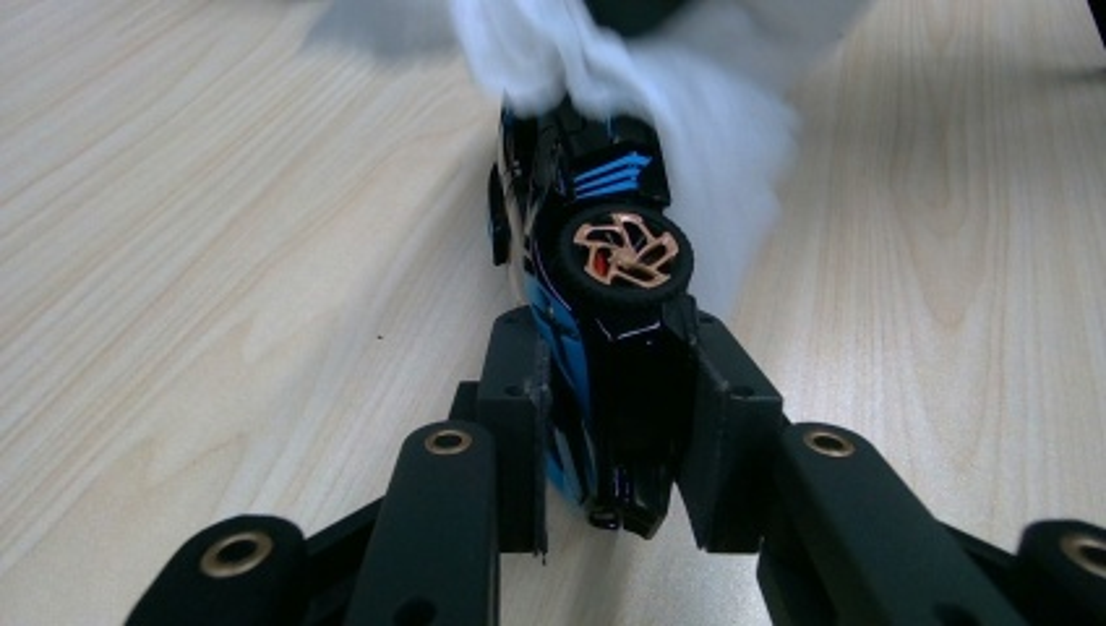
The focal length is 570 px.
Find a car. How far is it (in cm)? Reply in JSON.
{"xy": [588, 243], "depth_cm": 7.9}
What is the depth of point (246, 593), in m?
0.051
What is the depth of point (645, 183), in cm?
8.6
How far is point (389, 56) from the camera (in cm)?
24.6
